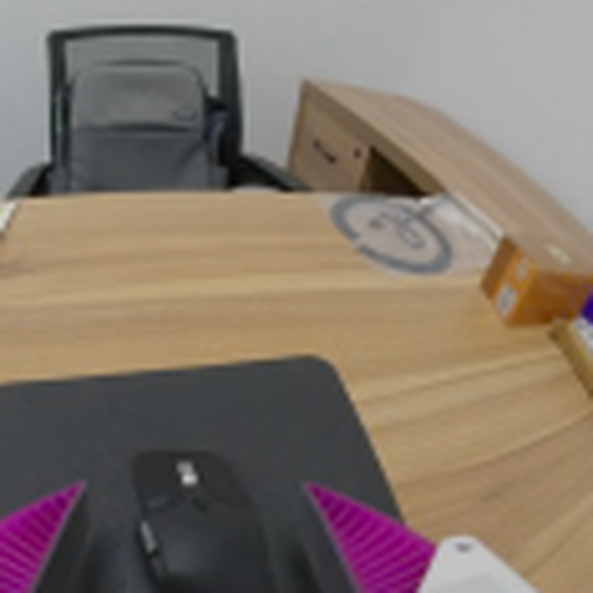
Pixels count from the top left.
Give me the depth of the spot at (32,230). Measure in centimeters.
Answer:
The depth is 38.6 cm.
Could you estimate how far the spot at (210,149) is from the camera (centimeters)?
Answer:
Roughly 85.1 cm from the viewpoint.
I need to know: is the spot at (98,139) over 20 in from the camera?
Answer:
Yes.
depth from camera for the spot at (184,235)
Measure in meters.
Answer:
The depth is 0.433 m.
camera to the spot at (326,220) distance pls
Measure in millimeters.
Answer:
It's 523 mm away.
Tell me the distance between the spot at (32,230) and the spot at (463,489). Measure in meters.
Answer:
Just about 0.449 m.
